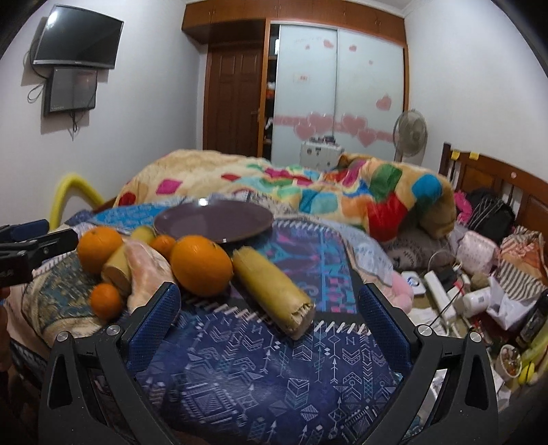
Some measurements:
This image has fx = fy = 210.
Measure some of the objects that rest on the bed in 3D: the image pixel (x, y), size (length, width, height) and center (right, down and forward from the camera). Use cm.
1. yellow corn cob: [292, 310]; [10.7, 2.8, 3.0]; [-0.6, 6.3, 18.6] cm

